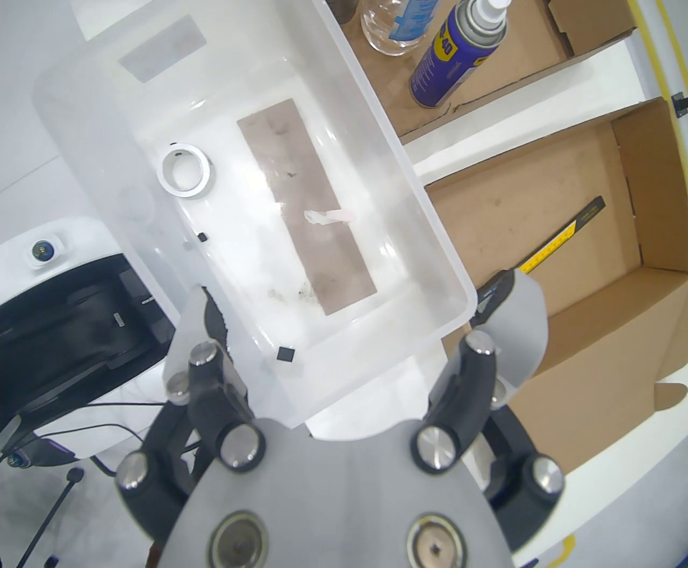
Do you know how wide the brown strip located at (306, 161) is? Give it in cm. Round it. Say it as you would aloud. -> six centimetres
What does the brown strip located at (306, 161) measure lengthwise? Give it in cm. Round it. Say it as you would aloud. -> twenty-two centimetres
